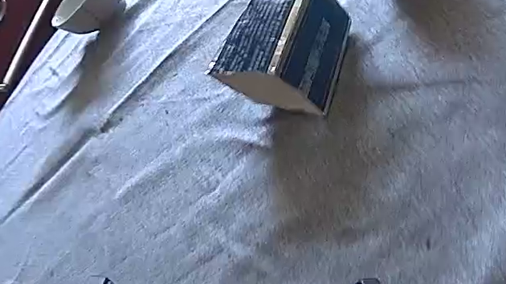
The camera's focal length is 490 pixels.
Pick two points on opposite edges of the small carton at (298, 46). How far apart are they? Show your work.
Actual span ≈ 7.2 cm
Opposite edges: (233, 27), (343, 60)
Span in the image = √((343 − 233)² + (60 − 27)²) = 115 px
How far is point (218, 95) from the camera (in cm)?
36.6
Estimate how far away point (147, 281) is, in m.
0.31
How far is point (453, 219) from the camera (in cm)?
19.7
